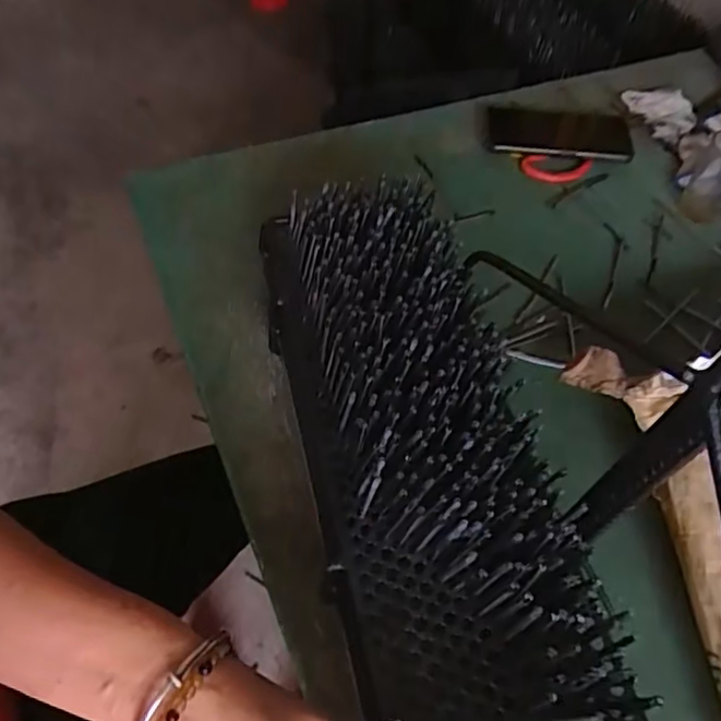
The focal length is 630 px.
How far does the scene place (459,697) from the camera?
1.118ft

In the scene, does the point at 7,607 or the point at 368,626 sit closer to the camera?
the point at 7,607

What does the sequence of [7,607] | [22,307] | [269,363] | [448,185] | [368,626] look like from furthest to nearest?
[22,307] > [448,185] > [269,363] > [368,626] > [7,607]

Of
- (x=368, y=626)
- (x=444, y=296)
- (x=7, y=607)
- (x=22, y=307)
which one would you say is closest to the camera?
(x=7, y=607)

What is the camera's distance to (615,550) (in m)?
0.490

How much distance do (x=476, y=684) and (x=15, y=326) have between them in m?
1.265

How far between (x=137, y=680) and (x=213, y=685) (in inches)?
1.42

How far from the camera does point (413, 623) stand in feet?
1.178

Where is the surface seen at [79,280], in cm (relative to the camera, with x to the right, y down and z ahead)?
(-67.0, -18.9, 144.5)

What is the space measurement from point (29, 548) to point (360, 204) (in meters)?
0.335

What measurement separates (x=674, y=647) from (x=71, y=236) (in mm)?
1439

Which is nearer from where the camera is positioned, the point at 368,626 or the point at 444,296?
the point at 368,626

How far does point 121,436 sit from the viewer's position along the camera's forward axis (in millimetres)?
1186

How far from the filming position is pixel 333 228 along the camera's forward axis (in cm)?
47.7

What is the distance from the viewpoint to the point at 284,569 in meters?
0.452

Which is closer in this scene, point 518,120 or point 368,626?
point 368,626

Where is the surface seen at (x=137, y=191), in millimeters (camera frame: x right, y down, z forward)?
(-249, -188, 685)

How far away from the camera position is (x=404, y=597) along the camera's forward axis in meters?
0.370

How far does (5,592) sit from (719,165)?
78.1cm

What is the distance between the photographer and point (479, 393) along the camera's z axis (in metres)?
0.403

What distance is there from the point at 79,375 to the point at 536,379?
95.2 centimetres

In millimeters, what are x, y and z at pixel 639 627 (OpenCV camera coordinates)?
(197, 190, 465)

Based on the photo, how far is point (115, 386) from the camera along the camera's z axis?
3.965 feet
